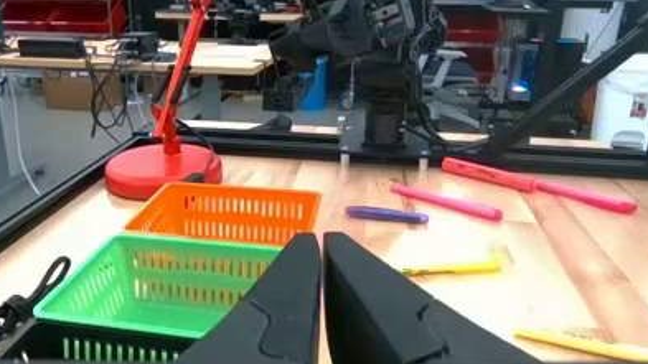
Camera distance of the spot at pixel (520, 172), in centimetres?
Roughly 75.4 centimetres from the viewpoint.
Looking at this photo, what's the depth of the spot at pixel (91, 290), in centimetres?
Around 36.7 centimetres.
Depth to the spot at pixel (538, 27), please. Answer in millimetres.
Looks like 3895 millimetres.
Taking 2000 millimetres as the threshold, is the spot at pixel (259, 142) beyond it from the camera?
Nope.
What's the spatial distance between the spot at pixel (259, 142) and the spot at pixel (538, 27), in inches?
That's roughly 143.5 inches.
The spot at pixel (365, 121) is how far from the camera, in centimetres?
The camera is 76.5 centimetres from the spot at pixel (365, 121).
